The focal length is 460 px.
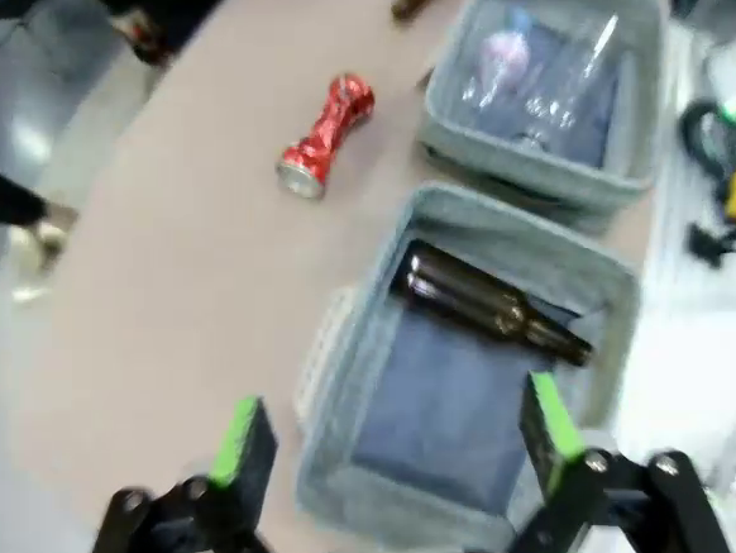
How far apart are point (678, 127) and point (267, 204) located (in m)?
0.675

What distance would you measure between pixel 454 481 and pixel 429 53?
1.510 ft

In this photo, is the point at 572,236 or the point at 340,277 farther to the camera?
the point at 340,277

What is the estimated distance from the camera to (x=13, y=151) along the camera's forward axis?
1.381 metres

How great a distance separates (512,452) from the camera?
0.385 metres

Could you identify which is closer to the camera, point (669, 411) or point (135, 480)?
point (135, 480)

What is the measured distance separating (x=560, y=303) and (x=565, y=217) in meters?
0.089

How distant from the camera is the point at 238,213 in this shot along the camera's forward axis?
446mm

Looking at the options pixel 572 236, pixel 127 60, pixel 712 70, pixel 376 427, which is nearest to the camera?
pixel 572 236

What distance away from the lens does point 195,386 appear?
40.8 centimetres

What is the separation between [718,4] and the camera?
159.1cm

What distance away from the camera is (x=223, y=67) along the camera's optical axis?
490mm

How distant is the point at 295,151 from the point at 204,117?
0.491ft

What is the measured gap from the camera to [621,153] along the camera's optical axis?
1.408 feet

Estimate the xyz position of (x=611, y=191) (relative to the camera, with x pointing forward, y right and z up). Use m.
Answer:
(0.353, 0.210, 0.073)

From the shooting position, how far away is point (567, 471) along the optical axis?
0.300 ft

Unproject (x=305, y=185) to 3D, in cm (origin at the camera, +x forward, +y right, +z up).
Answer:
(42.7, -5.9, 8.6)

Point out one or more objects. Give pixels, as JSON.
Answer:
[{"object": "Bottle bin", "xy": [340, 396]}]
